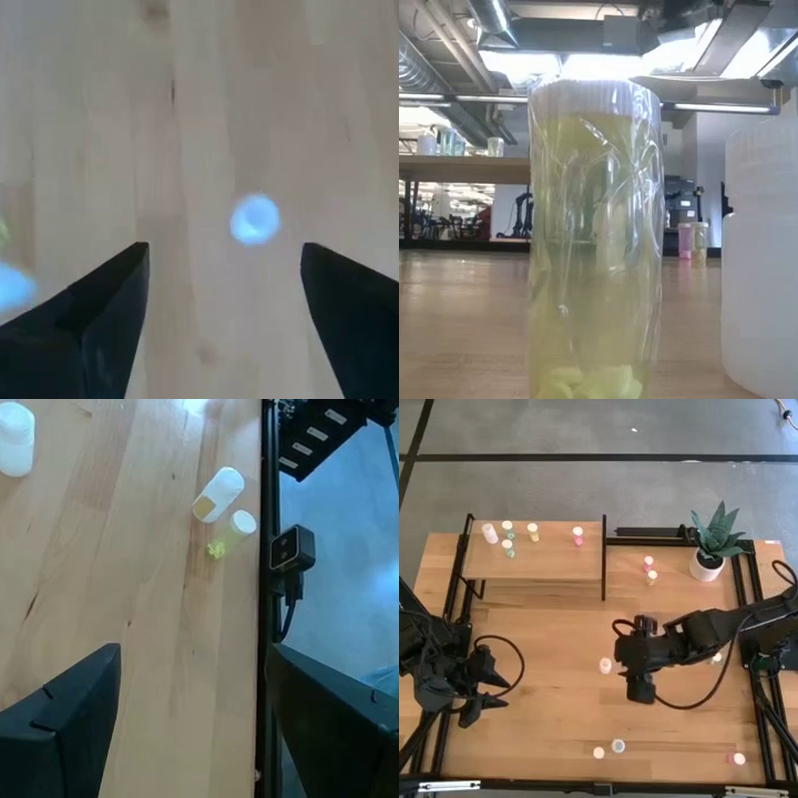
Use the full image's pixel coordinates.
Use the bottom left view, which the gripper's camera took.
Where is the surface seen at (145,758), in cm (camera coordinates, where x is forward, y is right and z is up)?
(29.6, -4.6, -13.5)

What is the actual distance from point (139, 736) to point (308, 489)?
6.515 ft

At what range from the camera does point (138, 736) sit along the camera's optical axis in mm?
300

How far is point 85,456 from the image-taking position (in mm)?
381

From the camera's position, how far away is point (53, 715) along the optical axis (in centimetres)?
6.3

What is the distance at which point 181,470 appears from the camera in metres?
0.443

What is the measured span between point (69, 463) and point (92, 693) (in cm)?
35.3

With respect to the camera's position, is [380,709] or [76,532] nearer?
[380,709]

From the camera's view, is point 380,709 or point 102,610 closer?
point 380,709

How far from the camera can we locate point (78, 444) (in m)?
0.383

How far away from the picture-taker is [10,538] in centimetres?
30.8

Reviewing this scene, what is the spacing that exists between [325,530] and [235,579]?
66.81 inches

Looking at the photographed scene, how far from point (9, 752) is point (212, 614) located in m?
0.341

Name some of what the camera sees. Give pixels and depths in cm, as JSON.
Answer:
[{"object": "yellow-filled bottle", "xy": [233, 533], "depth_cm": 36.8}, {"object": "small whitish bottle", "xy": [14, 439], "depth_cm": 29.2}]

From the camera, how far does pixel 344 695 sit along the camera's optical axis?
0.073 metres

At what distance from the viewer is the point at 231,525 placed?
1.197 ft

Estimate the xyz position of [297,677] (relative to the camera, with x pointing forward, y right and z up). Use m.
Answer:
(0.086, 0.023, -0.018)

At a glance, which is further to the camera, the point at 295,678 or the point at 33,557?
the point at 33,557
